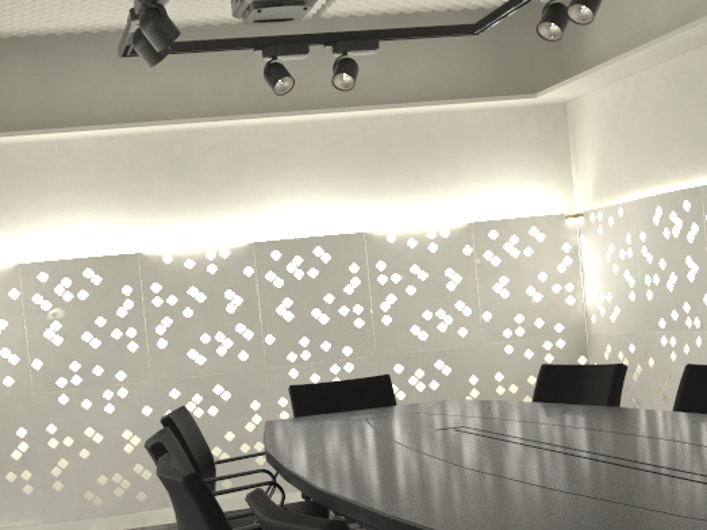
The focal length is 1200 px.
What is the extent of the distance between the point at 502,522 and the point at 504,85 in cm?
491

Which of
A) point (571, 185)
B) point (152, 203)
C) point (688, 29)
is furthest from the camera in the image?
point (571, 185)

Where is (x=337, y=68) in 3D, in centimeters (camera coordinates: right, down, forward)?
(-7, -76, 474)

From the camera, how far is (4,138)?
5793mm

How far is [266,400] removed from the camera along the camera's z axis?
6132 mm

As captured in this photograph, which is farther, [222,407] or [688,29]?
[222,407]

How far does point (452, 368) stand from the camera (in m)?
6.41

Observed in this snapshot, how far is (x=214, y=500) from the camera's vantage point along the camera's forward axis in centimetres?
233

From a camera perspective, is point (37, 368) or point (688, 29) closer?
point (688, 29)

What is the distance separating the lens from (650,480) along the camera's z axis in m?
2.37

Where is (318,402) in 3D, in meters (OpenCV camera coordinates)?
(-0.14, 0.54, 4.67)

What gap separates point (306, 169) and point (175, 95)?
0.79 m

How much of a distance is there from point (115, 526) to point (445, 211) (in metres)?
2.44

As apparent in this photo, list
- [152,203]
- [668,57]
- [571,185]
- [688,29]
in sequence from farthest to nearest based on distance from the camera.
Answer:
1. [571,185]
2. [152,203]
3. [668,57]
4. [688,29]

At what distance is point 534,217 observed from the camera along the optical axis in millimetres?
6574

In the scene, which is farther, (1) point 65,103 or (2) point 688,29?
(1) point 65,103

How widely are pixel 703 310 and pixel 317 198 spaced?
79.8 inches

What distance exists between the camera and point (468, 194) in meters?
6.65

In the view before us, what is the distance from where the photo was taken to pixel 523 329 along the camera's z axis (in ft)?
21.6

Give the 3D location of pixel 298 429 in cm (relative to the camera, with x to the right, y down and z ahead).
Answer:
(-18, 54, 394)

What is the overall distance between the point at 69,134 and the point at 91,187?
0.31 metres

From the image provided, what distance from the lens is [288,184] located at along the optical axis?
637 centimetres

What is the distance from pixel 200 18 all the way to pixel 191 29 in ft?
1.34
